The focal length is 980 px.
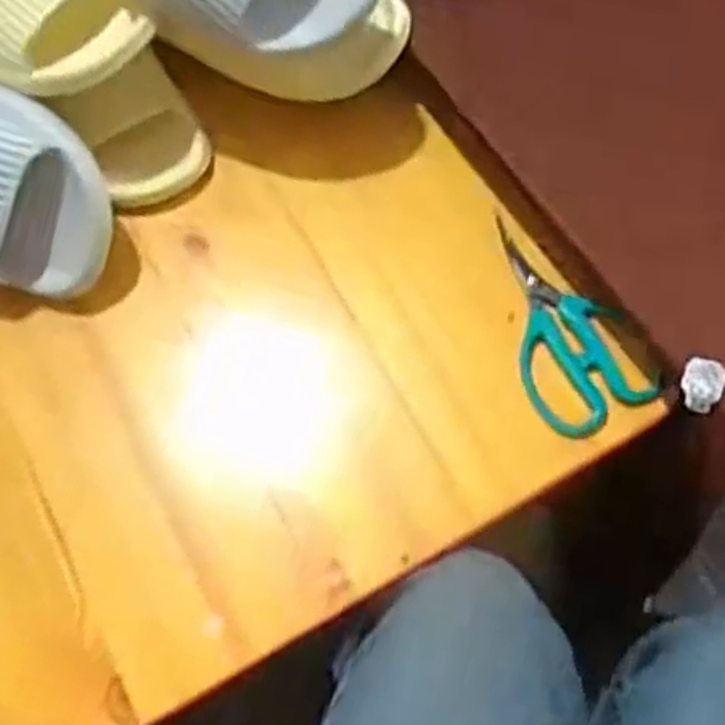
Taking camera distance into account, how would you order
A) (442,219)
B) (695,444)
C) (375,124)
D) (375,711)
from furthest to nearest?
1. (375,124)
2. (442,219)
3. (695,444)
4. (375,711)

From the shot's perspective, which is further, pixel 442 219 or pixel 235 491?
pixel 442 219

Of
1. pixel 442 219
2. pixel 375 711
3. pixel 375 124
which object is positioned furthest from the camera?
pixel 375 124

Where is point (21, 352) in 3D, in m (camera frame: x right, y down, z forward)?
(-0.224, -0.008, 0.661)

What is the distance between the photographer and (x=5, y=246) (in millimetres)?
637

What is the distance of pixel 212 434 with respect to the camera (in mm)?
626

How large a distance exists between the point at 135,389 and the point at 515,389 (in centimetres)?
24.2

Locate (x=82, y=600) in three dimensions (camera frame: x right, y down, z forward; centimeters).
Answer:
(-16.3, 13.7, 59.8)

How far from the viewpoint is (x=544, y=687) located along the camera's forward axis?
535 millimetres

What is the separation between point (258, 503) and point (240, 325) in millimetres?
120

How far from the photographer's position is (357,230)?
68.2 centimetres

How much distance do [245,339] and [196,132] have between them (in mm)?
164

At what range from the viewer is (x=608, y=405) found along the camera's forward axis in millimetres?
614

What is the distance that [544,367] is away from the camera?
628 mm

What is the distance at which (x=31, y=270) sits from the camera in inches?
25.70

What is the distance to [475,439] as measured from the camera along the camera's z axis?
0.61m

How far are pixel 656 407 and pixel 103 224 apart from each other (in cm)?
37.3

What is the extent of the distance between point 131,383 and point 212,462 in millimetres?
77

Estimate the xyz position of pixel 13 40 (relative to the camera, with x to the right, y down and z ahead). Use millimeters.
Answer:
(-233, -215, 651)

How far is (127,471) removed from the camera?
2.034 feet

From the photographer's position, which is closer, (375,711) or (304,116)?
(375,711)

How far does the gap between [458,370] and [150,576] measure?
224mm
